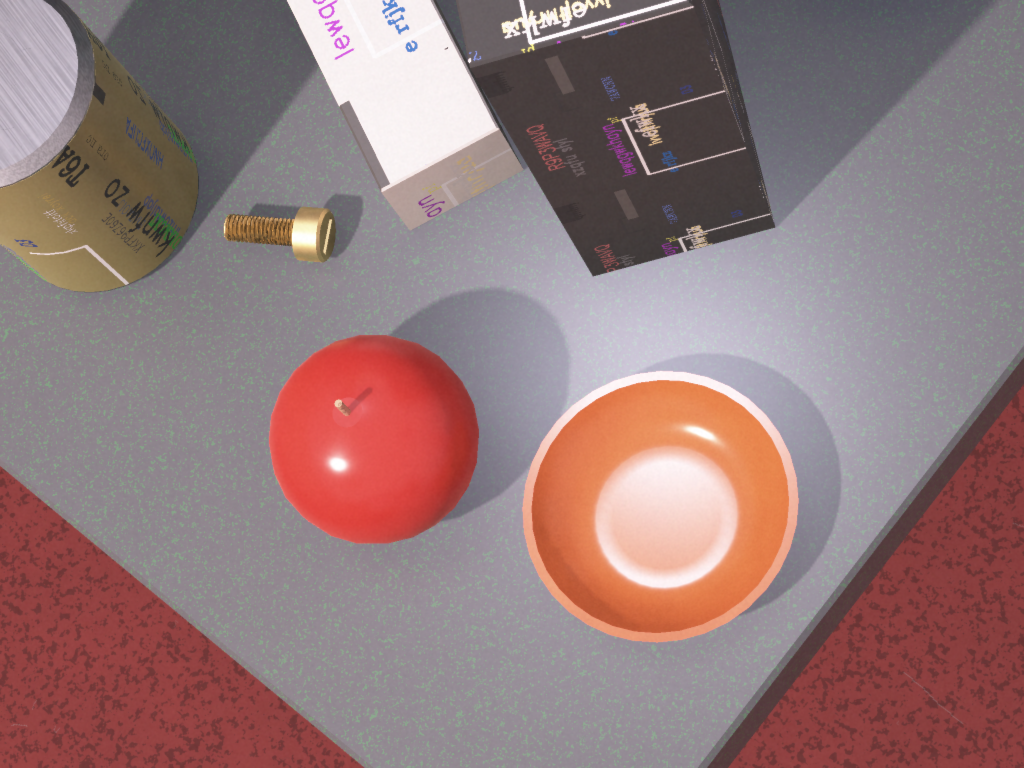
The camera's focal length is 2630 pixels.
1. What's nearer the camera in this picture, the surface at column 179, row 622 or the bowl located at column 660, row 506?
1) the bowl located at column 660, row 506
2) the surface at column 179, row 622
1) the bowl located at column 660, row 506
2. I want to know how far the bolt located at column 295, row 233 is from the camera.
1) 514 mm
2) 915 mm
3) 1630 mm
2) 915 mm
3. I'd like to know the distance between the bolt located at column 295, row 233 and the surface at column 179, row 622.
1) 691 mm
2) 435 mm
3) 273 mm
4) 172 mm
1) 691 mm
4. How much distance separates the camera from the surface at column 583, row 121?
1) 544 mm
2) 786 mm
2) 786 mm
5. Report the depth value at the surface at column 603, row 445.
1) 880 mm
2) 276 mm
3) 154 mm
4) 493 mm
1) 880 mm
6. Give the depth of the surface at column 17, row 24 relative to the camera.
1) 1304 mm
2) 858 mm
2) 858 mm
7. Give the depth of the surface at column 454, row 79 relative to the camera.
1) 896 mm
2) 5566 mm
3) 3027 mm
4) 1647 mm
1) 896 mm
